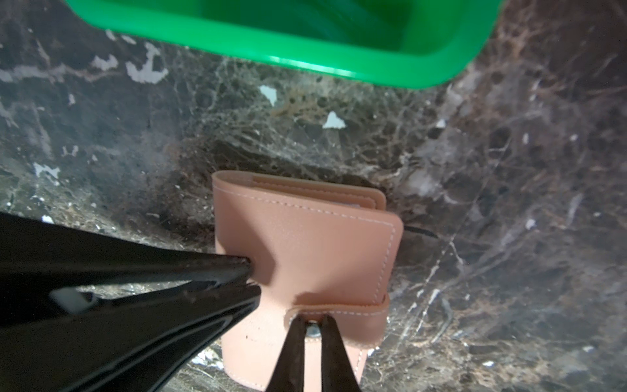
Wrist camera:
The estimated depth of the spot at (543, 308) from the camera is 92 millimeters.
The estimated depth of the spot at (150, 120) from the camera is 103 millimeters.
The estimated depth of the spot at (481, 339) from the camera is 103 millimeters.
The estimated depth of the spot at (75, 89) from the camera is 106 millimeters.
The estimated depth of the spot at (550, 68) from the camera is 68 millimeters.
